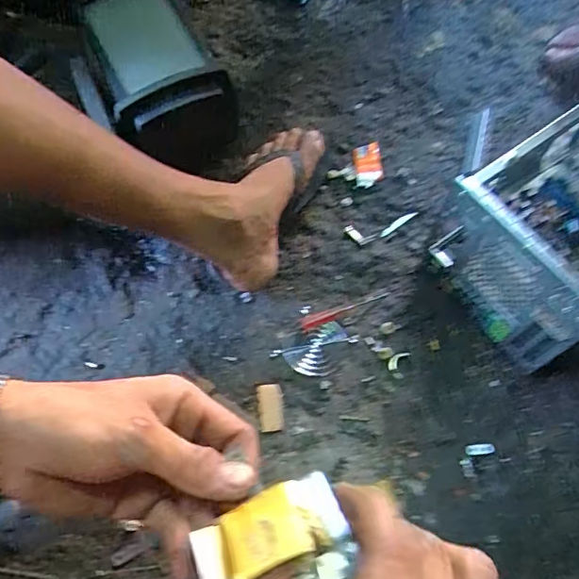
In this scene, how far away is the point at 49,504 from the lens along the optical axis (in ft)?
0.920

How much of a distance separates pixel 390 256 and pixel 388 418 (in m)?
0.209

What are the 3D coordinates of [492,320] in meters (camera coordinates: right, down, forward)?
(0.236, 0.036, 0.617)

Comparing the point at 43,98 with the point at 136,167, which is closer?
the point at 43,98

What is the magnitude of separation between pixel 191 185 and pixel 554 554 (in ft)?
1.771

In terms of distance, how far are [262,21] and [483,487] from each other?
0.746 m

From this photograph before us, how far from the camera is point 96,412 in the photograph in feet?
0.853

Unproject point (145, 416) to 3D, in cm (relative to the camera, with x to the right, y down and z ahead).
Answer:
(-7.2, 6.3, 26.5)

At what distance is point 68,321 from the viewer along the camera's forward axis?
645mm

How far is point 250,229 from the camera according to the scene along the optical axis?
60.0 centimetres

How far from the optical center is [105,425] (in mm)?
256

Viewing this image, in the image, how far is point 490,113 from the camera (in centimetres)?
79.0

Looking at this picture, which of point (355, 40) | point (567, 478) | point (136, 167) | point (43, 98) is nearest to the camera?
point (43, 98)

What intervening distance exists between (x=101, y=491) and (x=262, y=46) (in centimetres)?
75.1

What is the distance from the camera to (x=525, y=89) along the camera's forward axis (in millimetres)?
816

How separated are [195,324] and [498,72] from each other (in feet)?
1.985

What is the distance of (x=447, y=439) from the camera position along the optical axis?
599 mm

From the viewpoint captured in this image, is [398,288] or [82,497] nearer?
[82,497]

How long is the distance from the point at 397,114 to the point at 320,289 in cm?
31.0

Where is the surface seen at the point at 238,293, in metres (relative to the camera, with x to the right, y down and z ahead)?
(-0.064, 0.005, 0.659)

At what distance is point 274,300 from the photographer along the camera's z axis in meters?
0.656

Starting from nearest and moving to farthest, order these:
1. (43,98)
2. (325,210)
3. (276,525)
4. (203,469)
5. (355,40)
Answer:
1. (276,525)
2. (203,469)
3. (43,98)
4. (325,210)
5. (355,40)
